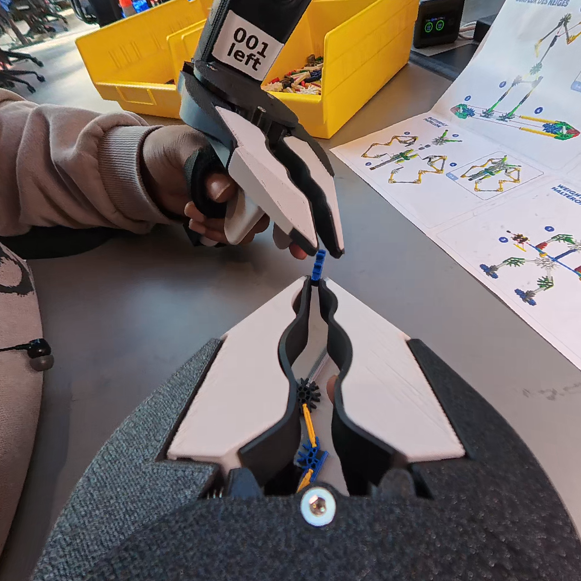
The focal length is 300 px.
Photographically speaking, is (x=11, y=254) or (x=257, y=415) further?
(x=11, y=254)

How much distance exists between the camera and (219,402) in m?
0.08

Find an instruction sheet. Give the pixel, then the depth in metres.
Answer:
(543,186), 0.262 metres

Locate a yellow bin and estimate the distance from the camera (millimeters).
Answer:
[363,53], 382 millimeters

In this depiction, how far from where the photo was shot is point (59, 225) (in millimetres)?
337

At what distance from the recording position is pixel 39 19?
4.76m

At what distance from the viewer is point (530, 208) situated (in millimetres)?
248

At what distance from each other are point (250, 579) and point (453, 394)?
0.193 ft

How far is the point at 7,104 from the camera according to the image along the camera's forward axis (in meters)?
0.31

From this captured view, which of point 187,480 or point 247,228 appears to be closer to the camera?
point 187,480

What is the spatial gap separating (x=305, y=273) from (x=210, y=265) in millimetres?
91

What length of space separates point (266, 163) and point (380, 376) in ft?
0.41

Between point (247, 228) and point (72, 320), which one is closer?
point (247, 228)

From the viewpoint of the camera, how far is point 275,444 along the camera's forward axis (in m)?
0.07

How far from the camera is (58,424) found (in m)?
0.21

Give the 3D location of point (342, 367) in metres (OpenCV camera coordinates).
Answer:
(0.018, 0.026, 0.099)

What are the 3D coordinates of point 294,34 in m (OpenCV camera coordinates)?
(0.013, -0.431, 0.553)

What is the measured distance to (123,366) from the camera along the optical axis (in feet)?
0.77
